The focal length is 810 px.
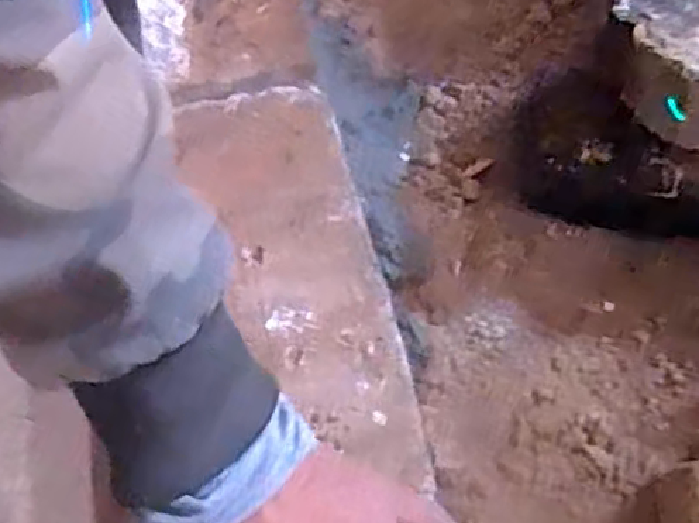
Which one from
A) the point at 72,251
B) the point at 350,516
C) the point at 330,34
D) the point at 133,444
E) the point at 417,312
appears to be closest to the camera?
the point at 72,251

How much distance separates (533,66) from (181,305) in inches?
17.10

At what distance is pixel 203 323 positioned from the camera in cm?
29.6

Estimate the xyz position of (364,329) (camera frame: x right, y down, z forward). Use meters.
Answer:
(0.006, 0.033, 0.429)

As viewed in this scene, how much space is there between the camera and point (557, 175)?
567 millimetres

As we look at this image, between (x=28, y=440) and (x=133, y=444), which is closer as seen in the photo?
(x=133, y=444)

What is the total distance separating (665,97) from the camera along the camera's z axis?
478mm

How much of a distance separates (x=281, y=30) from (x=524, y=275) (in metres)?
0.231

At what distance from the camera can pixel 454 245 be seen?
56.9 centimetres

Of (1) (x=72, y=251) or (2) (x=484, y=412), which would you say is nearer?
(1) (x=72, y=251)

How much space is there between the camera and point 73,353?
0.284 metres

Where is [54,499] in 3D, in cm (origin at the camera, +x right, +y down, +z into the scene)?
(-17.0, 13.4, 46.5)

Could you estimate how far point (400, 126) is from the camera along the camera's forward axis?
619 millimetres

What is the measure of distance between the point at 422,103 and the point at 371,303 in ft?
0.811

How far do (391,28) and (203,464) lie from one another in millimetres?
437

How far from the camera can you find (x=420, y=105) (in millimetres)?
629

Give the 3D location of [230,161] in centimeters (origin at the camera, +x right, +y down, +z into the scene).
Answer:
(-7.0, -5.9, 46.3)

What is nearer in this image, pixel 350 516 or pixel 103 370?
pixel 103 370

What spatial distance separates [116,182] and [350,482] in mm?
166

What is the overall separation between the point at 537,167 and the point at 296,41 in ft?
0.632

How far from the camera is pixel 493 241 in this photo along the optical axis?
1.874 ft

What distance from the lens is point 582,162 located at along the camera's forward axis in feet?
1.833

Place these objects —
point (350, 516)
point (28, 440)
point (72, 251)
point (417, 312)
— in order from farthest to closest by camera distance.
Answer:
1. point (417, 312)
2. point (28, 440)
3. point (350, 516)
4. point (72, 251)
